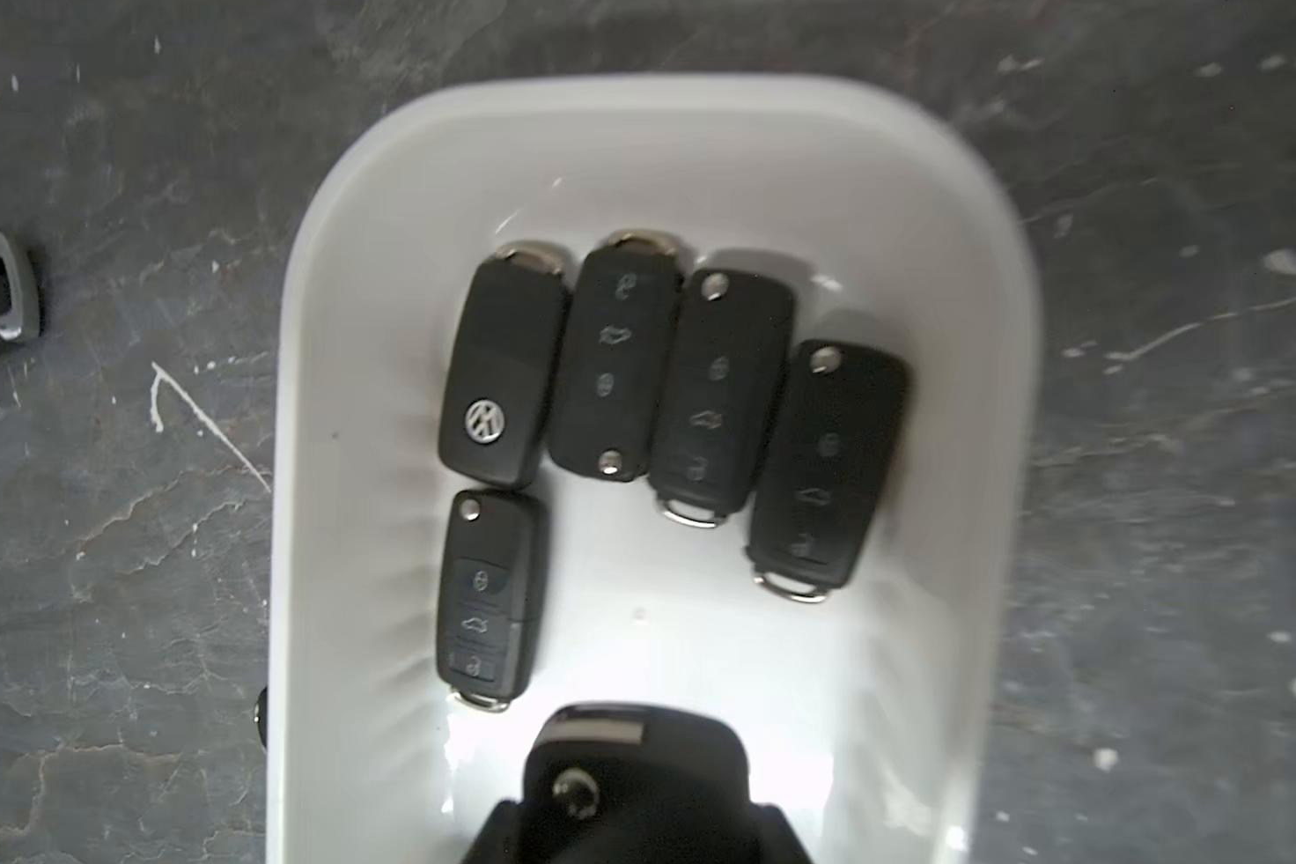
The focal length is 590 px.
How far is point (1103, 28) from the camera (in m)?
0.157
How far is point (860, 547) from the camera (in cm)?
16.4
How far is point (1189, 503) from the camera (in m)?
0.163
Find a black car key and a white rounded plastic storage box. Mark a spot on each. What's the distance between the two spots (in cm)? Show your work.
Black car key: pixel (840, 416), depth ≈ 16.1 cm
White rounded plastic storage box: pixel (798, 177), depth ≈ 13.0 cm
Difference in the image plane ≈ 4.9 cm
Depth difference = 16.1 - 13.0 = 3.1 cm
Straight-line distance = √(difference in the image plane² + depth difference²) = √(4.9² + 3.1²) = 5.8 cm
